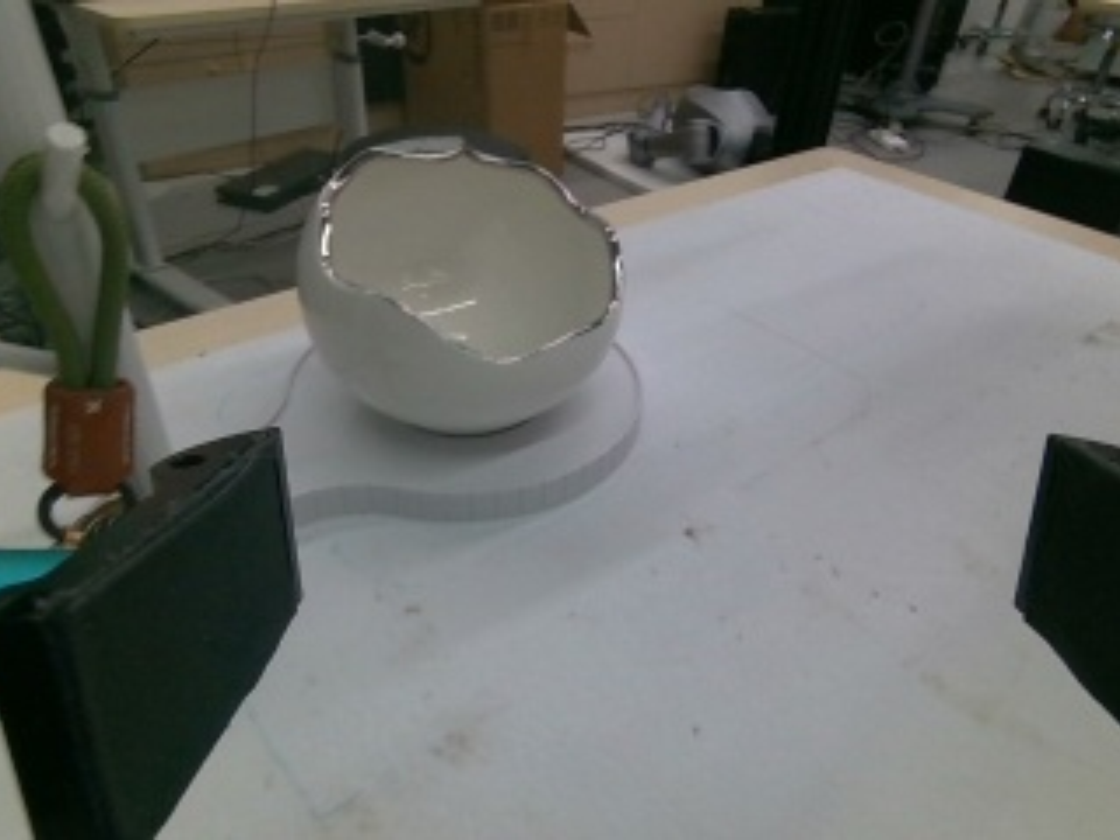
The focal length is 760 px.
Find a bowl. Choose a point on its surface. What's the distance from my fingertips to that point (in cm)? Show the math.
Where the fingertips would meet: at (646, 470), depth ≈ 11.4 cm
Bowl: at (460, 299), depth ≈ 36.6 cm
Ahead = object depth - fingertip depth = 36.6 - 11.4 = 25.2 cm
Right of the fingertips ≈ -6.8 cm
Down from the fingertips ≈ -6.6 cm
Total distance = √(ahead² + right² + down²) = √(25.2² + (-6.8)² + (-6.6)²) = 26.9 cm
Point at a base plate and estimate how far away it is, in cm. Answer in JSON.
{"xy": [575, 460], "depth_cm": 32.7}
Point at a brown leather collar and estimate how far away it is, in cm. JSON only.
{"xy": [89, 435], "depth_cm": 21.9}
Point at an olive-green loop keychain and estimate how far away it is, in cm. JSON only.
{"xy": [71, 281], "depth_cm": 21.4}
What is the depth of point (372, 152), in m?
0.310
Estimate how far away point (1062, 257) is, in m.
0.592
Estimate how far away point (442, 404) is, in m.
0.293
